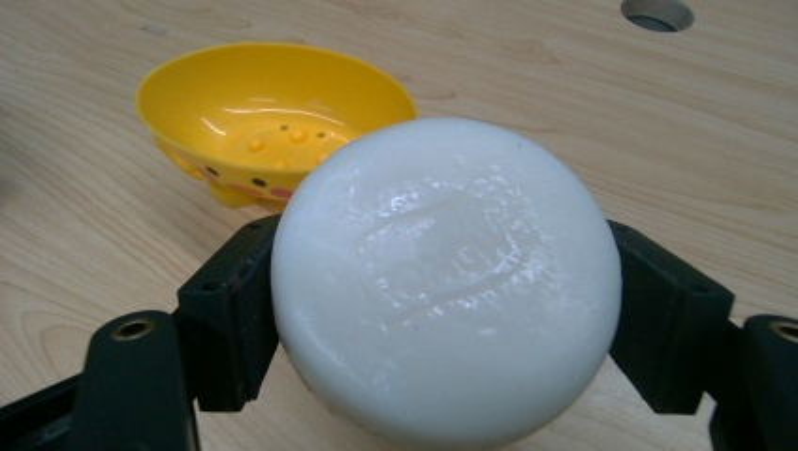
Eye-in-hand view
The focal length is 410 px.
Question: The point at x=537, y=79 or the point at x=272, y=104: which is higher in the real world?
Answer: point at x=272, y=104

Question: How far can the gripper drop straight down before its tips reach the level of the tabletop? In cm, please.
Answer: 7.5

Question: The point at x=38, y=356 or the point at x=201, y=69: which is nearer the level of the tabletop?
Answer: point at x=38, y=356

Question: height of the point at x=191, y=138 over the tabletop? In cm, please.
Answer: 3.5

